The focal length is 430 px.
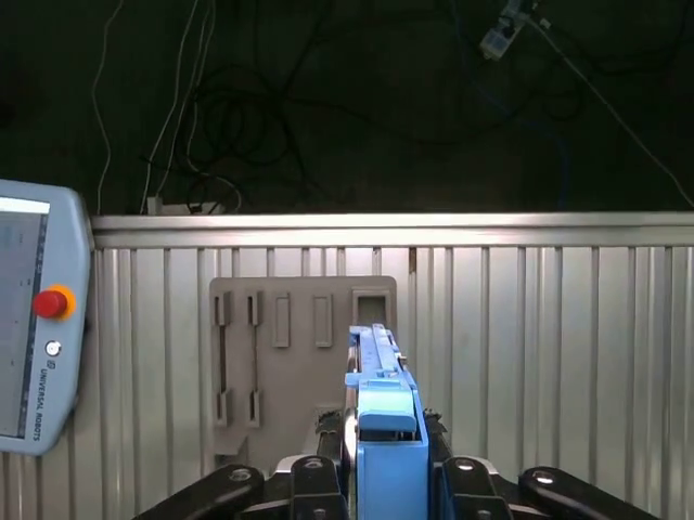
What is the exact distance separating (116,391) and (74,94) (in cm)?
126.8

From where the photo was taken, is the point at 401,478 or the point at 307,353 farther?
the point at 307,353

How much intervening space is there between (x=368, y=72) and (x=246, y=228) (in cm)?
98.7

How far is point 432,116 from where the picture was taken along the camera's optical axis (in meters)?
1.286

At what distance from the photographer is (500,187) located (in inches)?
50.72

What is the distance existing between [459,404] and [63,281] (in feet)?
1.476

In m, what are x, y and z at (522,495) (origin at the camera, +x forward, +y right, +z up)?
(0.107, 0.044, -0.058)

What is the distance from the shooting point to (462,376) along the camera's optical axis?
0.475 m

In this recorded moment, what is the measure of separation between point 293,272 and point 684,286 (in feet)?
1.411

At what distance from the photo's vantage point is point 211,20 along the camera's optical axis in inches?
52.00

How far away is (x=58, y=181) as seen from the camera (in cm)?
136.9

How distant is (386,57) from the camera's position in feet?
4.212

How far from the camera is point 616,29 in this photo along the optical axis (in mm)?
1255

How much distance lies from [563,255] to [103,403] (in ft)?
1.799

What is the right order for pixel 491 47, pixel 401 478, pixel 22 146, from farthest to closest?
pixel 22 146
pixel 491 47
pixel 401 478

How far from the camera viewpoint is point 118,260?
490 millimetres

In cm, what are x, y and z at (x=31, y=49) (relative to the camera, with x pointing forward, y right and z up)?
(136.8, -101.5, 69.7)

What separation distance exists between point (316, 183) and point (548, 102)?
28.97 inches

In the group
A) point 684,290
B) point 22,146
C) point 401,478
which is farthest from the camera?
point 22,146

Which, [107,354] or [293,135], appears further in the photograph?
[293,135]

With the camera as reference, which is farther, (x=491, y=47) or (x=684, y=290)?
(x=491, y=47)

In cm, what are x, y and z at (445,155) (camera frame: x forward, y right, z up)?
(129.1, 29.6, 33.2)

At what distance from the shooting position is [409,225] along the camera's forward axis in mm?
475
